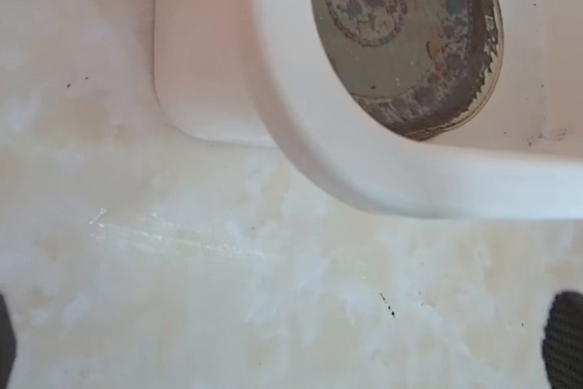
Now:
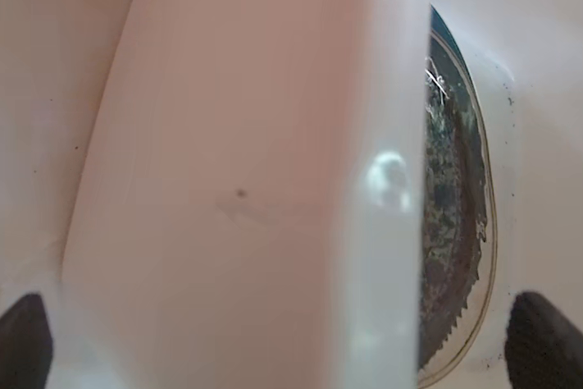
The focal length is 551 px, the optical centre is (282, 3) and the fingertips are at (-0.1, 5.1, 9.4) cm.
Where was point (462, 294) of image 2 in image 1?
[478, 74]
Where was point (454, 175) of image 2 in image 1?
out of view
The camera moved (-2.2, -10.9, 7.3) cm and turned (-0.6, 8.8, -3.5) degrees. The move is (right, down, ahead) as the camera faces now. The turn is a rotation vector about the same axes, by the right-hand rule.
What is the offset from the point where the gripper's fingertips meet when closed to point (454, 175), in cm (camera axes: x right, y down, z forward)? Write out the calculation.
Match in image 1: out of view, so can't triangulate
Depth ≈ 27.8 cm
Right of the camera ≈ 8.7 cm
Down from the camera ≈ 8.1 cm
Offset = (right, down, depth) − fingertips = (8.7, 8.1, 27.8) − (-0.1, 5.1, 9.4) = (8.8, 3.0, 18.4) cm
Between the fingers? no
